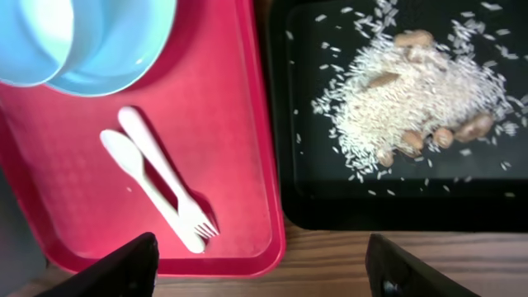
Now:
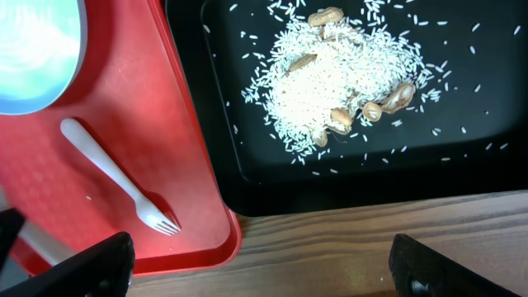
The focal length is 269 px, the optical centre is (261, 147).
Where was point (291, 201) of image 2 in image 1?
[347, 218]
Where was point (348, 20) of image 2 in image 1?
[436, 45]
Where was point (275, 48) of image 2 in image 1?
[356, 63]
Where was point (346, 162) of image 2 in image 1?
[406, 185]
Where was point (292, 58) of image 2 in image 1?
[372, 75]
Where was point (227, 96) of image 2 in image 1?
[296, 104]
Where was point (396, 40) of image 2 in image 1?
[481, 69]
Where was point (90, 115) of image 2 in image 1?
[150, 107]
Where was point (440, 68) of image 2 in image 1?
[521, 102]
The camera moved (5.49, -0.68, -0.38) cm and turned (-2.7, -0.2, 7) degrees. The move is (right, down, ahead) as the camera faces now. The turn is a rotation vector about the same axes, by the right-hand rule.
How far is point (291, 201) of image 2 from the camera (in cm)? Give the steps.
In image 1: (347, 218)
Lens distortion: small
Without the rotation = (347, 218) rotated by (2.7, 0.2, -7) degrees = (354, 194)
Parallax in x = 354 - 291 = 63 px
Pixels from centre = 354 - 261 = 93 px
Depth = (focal length · move right - pixels from centre · move ahead) / parallax = (269 · 5.49 - 93 · (-0.38)) / 63 = (1476.81 - (-35.34)) / 63 = 1512.15 / 63 = 24.0 cm
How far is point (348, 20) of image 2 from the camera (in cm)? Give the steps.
In image 1: (436, 45)
Lens distortion: small
Without the rotation = (436, 45) rotated by (2.7, 0.2, -7) degrees = (426, 9)
Parallax in x = 426 - 348 = 78 px
Pixels from centre = 426 - 261 = 165 px
Depth = (focal length · move right - pixels from centre · move ahead) / parallax = (269 · 5.49 - 165 · (-0.38)) / 78 = (1476.81 - (-62.7)) / 78 = 1539.51 / 78 = 19.7 cm
